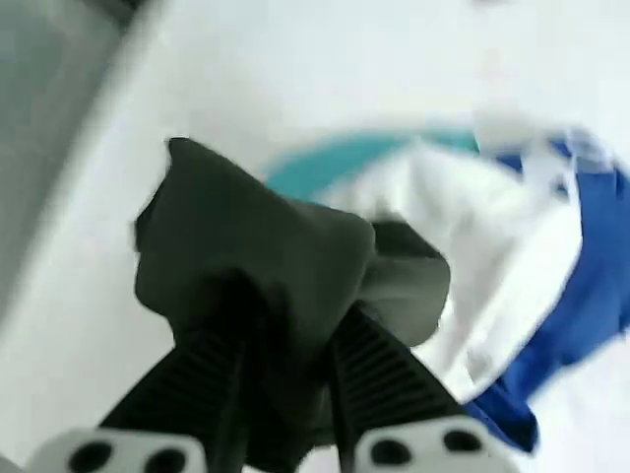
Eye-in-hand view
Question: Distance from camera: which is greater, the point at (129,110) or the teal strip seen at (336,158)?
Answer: When the point at (129,110) and the teal strip seen at (336,158) are compared by camera distance, the farther is the point at (129,110).

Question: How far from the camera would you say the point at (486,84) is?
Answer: In camera coordinates, the point at (486,84) has a depth of 29.5 centimeters.

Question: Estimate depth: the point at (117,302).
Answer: The z-distance from the camera to the point at (117,302) is 34.9 centimeters.

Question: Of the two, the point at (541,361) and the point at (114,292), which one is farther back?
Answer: Measured from the camera, the farther of the point at (541,361) and the point at (114,292) is the point at (114,292).

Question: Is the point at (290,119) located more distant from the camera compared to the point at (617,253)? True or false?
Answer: true

